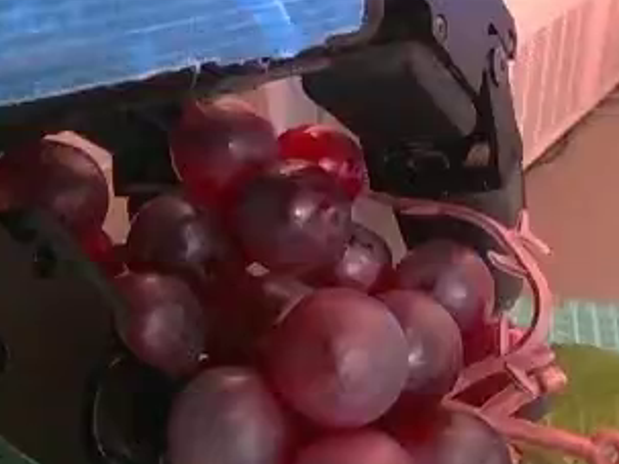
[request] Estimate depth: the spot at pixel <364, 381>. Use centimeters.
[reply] 10.1cm
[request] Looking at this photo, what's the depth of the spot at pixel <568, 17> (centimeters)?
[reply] 176.6cm
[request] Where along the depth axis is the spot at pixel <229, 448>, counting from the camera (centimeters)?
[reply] 9.9cm
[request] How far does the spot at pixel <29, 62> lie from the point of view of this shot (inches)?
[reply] 2.3in
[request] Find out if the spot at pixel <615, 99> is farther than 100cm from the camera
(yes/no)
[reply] yes
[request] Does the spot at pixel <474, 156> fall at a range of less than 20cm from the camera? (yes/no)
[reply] yes
